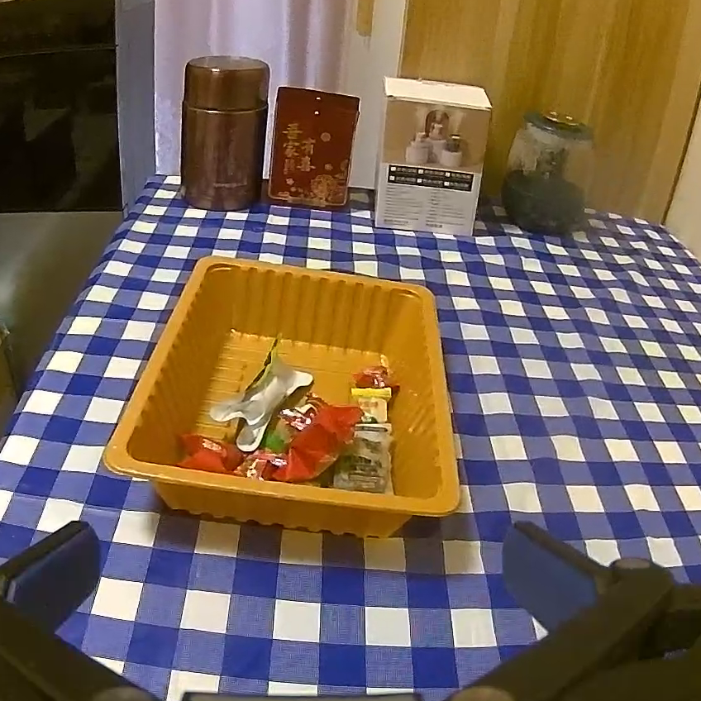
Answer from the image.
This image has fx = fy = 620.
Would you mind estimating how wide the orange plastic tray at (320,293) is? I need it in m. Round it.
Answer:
0.22
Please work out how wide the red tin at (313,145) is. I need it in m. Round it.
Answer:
0.10
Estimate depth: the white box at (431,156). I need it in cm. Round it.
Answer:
74
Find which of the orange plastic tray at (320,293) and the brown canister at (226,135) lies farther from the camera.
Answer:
brown canister
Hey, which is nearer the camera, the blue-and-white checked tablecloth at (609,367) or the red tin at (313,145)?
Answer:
blue-and-white checked tablecloth
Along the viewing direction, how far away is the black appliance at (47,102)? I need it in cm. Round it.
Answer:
88
